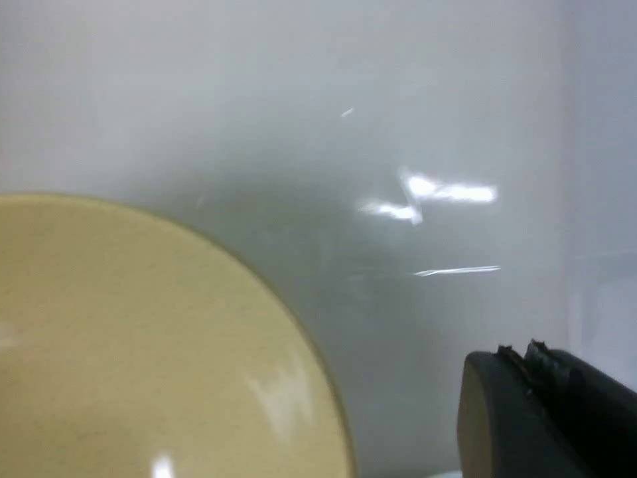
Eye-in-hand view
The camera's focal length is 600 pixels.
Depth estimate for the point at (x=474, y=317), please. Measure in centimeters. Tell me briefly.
Looks like 29.6 cm.
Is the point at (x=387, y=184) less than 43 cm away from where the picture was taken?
yes
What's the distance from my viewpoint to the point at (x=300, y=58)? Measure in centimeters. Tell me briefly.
Roughly 29.2 cm from the viewpoint.
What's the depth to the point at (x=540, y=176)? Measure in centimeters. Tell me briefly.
Maybe 29.9 cm.
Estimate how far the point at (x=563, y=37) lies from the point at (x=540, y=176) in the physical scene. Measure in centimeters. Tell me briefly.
About 6.8 cm, straight-line.
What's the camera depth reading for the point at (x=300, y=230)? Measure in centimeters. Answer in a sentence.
It's 29.1 cm away.
